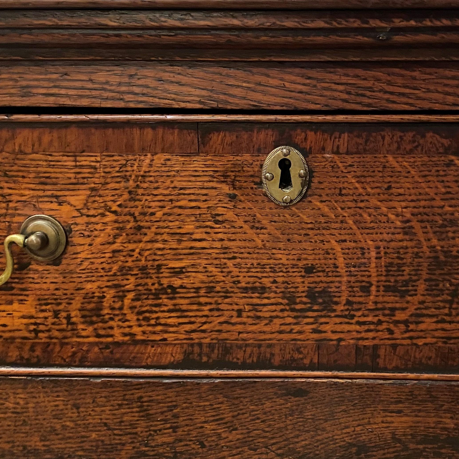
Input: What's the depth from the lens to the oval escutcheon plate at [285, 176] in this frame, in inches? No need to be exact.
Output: 16 inches
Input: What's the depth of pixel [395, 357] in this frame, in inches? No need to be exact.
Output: 17 inches
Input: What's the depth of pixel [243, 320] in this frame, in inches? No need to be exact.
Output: 17 inches
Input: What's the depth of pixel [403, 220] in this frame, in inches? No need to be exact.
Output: 16 inches
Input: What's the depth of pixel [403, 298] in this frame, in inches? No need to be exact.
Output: 16 inches
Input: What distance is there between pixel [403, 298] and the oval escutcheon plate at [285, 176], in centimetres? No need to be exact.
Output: 10 centimetres
